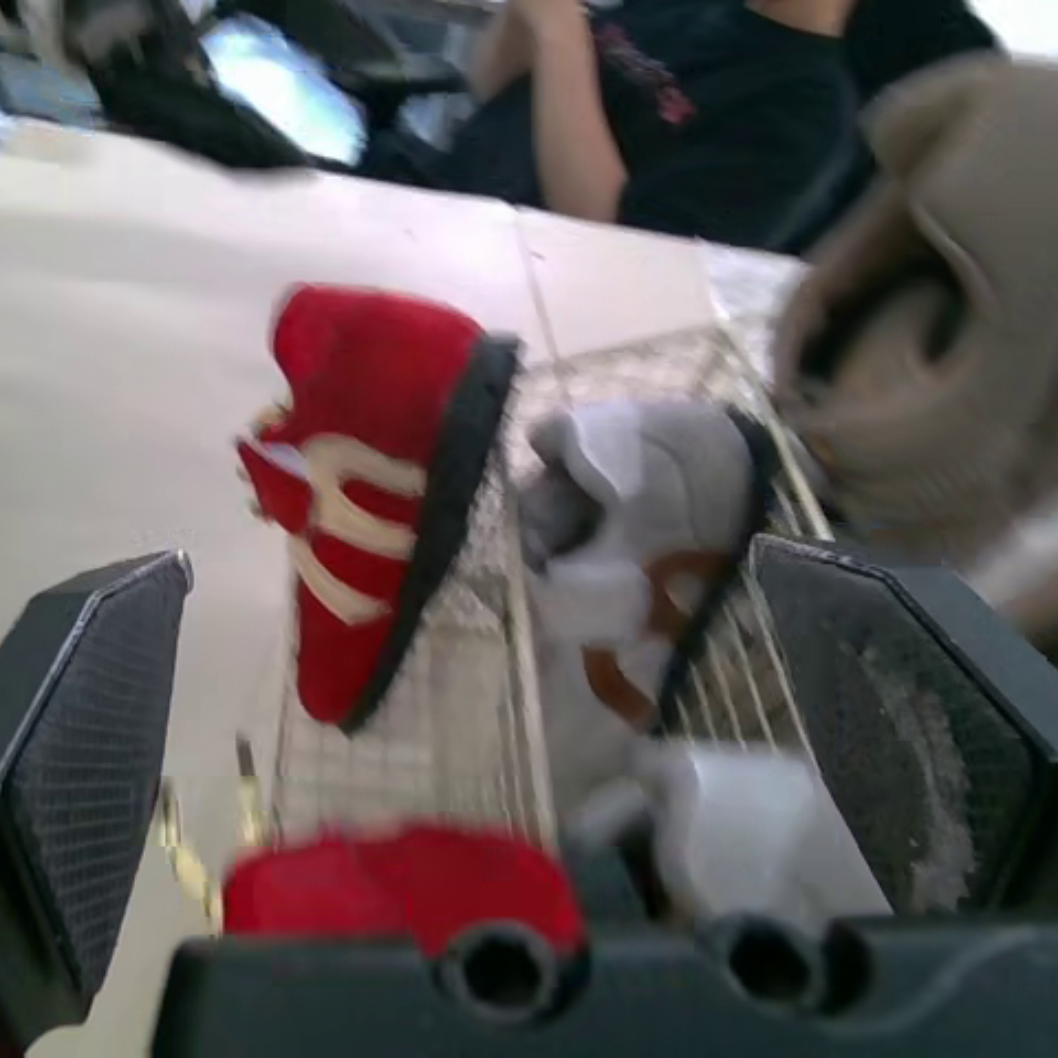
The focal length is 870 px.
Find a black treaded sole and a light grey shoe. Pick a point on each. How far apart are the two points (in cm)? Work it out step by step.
Black treaded sole: at (468, 435), depth ≈ 21.9 cm
Light grey shoe: at (644, 508), depth ≈ 23.5 cm
Gap in the image plane ≈ 5.2 cm
Depth gap = 23.5 - 21.9 = 1.6 cm
Distance = √(gap in the image plane² + depth gap²) = √(5.2² + 1.6²) = 5.4 cm
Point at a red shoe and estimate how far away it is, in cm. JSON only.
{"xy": [371, 468], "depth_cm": 22.8}
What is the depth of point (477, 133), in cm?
97.8
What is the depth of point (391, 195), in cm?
67.2
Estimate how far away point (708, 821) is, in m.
0.150
